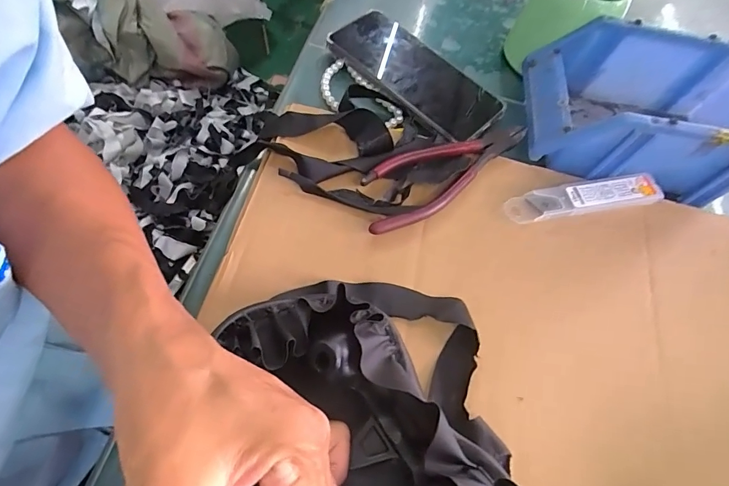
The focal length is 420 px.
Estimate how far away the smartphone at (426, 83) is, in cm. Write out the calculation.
Edge pixels: (346, 24), (485, 131)
Actual span parallel to the image plane: about 15.8 cm
Span in pixels = sqrt((485 - 346)^2 + (131 - 24)^2) = 175 px
Distance from the camera = focal length * actual span / span in pixels = 420 * 15.8 / 175 = 37.9 cm
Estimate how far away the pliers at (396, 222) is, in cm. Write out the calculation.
Edge pixels: (370, 231), (524, 129)
Actual span parallel to the image plane: about 14.4 cm
Span in pixels = sqrt((524 - 370)^2 + (231 - 129)^2) = 185 px
Distance from the camera = focal length * actual span / span in pixels = 420 * 14.4 / 185 = 32.7 cm
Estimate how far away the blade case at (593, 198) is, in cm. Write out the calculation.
Edge pixels: (503, 210), (658, 186)
Actual span parallel to the image plane: about 12.2 cm
Span in pixels = sqrt((658 - 503)^2 + (210 - 186)^2) = 157 px
Distance from the camera = focal length * actual span / span in pixels = 420 * 12.2 / 157 = 32.6 cm
